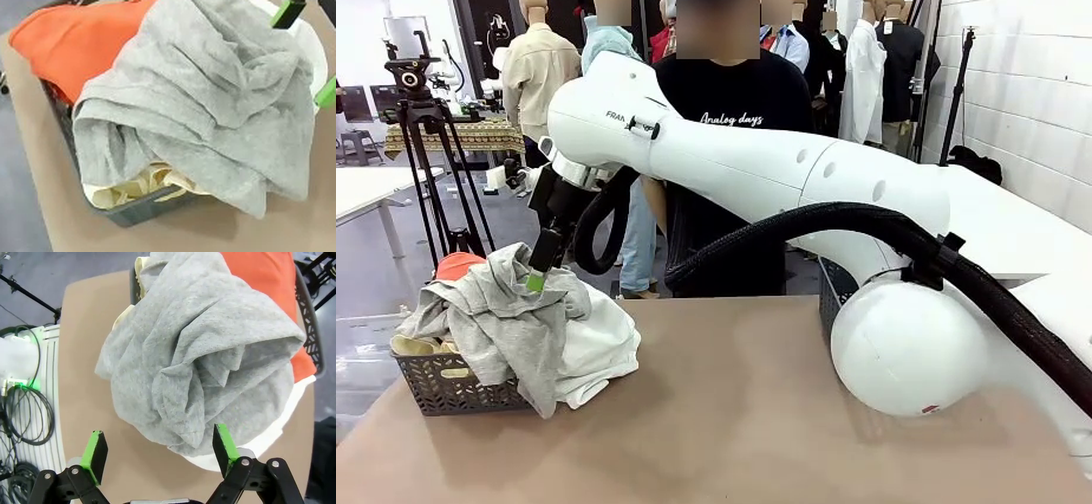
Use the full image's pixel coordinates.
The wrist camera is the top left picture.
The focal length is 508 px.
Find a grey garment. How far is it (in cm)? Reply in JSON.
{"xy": [206, 98], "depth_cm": 47.5}
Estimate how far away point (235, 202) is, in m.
0.523
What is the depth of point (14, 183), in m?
1.667
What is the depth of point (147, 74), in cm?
48.0
